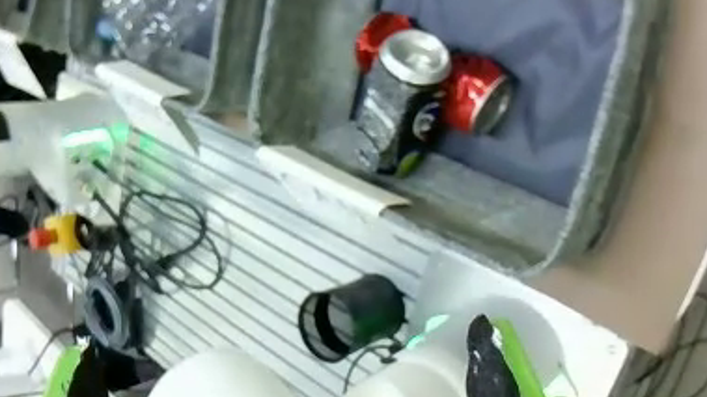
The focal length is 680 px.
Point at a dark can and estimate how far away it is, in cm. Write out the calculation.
Location: (398, 122)
Opposite edges: (363, 94), (440, 110)
Apparent span = √((440 - 363)² + (110 - 94)²) = 79 px
True span ≈ 6.0 cm
Depth = focal length × true span / apparent span = 680 × 6.0 / 79 = 51.6 cm
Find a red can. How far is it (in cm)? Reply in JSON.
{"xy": [480, 84], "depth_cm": 47.5}
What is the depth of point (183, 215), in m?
1.039
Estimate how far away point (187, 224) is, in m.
1.037
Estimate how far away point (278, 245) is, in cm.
91.0
